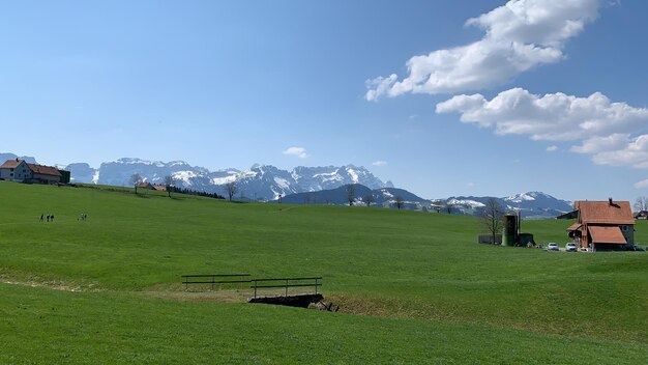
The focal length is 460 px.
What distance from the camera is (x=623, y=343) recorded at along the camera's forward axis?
98.8 feet

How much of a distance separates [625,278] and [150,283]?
1794 inches

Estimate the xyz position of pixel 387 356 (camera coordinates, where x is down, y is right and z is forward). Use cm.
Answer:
(810, 298, 2170)

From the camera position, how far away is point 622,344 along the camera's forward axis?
29.4 metres

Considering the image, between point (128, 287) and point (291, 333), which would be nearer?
point (291, 333)

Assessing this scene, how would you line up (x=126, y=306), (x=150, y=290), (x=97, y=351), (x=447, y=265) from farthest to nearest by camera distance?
1. (x=447, y=265)
2. (x=150, y=290)
3. (x=126, y=306)
4. (x=97, y=351)

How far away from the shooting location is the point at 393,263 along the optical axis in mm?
59812

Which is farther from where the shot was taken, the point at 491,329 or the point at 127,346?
the point at 491,329

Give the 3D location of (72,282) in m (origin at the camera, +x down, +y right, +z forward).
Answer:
(9.26, -23.28, 43.06)

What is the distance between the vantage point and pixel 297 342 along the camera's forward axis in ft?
75.4

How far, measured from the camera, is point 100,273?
45.8 metres

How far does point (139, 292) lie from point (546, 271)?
43862 millimetres

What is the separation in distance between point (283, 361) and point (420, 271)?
38.3 meters

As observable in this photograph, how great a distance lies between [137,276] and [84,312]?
70.6 feet

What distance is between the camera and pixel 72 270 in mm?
46281

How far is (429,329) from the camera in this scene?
29.6 metres

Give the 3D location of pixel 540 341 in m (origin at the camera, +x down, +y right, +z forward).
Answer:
(9.61, 13.12, 28.09)

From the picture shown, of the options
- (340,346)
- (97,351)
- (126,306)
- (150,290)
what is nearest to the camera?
(97,351)

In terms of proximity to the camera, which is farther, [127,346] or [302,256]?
[302,256]

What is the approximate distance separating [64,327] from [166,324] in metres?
4.78

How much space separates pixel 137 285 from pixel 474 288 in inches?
1228

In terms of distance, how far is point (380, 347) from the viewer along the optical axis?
76.0ft

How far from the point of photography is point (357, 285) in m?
44.8
